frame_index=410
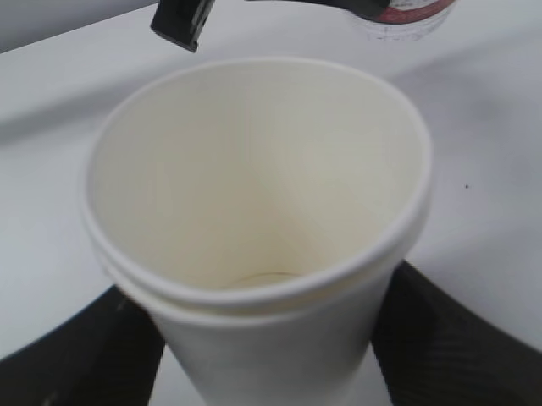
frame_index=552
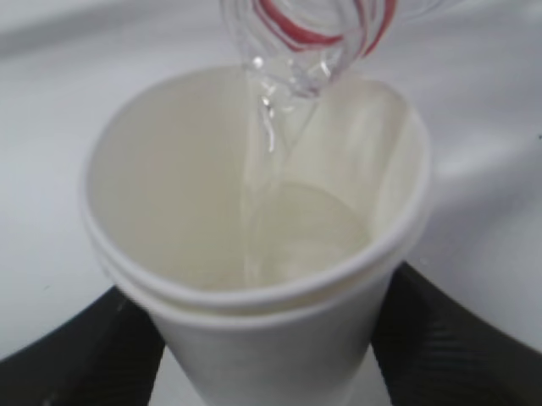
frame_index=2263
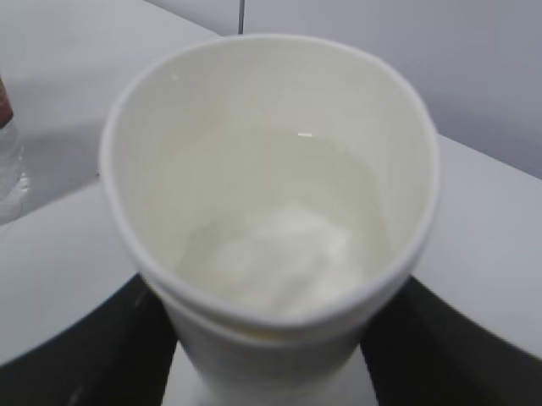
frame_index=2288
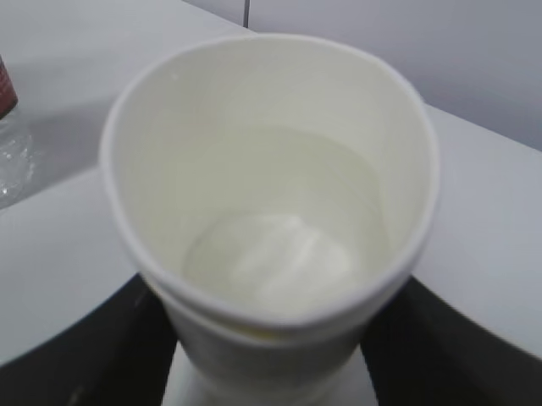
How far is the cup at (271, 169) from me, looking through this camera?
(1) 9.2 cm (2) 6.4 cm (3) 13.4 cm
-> 3
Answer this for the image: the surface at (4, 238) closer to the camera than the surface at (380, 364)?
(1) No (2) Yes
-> 1
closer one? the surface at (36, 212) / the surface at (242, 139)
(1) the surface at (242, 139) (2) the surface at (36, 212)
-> 1
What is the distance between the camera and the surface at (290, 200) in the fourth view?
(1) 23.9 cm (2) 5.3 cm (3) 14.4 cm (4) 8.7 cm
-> 3
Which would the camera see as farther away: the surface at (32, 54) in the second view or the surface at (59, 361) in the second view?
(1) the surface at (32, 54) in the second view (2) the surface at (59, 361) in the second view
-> 1
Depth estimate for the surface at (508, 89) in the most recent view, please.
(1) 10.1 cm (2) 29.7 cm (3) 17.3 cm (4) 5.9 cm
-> 2
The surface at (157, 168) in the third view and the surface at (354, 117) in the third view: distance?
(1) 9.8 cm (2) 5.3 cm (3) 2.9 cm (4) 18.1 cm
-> 2
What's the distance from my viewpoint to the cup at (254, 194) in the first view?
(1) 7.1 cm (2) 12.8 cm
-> 2
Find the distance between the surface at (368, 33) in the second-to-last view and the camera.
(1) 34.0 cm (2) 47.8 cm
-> 1
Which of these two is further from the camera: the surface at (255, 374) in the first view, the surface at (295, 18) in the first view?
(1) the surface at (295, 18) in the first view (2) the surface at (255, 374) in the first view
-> 1
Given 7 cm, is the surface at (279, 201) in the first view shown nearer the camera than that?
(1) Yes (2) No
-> 2
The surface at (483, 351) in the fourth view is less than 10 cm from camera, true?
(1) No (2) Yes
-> 2
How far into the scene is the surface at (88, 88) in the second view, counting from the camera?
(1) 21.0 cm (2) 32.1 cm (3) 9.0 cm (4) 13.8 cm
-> 2
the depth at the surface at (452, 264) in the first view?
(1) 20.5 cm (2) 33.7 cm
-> 1
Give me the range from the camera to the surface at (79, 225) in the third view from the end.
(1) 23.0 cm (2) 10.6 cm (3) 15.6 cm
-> 1
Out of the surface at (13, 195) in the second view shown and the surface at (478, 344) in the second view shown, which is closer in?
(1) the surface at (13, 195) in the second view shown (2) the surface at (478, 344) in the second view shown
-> 2
